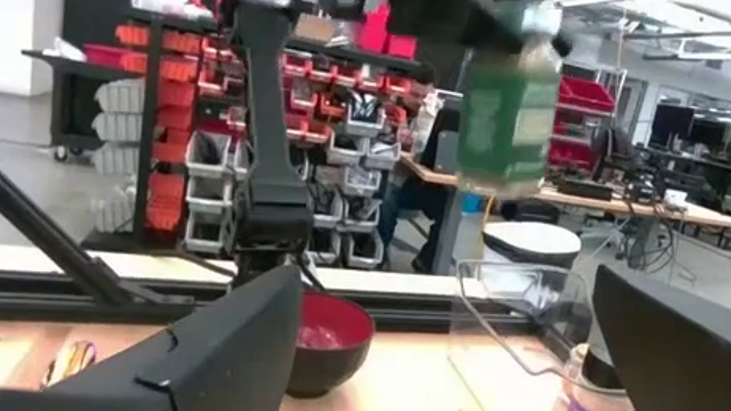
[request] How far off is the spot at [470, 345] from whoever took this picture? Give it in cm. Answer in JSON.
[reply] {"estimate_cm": 60.4}
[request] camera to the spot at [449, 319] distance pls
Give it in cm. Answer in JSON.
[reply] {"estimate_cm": 63.8}
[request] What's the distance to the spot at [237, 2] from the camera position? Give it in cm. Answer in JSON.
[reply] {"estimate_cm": 60.8}
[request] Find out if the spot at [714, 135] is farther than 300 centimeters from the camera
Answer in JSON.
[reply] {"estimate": true}
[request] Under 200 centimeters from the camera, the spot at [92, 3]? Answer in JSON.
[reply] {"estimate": false}
